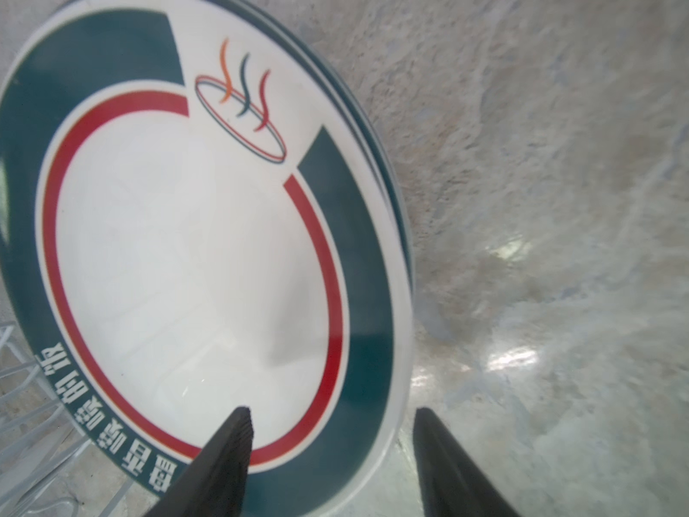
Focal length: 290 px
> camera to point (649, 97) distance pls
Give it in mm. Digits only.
80
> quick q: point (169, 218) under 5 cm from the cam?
no
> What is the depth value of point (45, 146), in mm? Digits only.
105
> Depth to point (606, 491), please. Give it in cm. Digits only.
11.1
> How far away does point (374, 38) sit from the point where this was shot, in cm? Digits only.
9.4
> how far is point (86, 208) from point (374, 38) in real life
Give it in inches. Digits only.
5.0
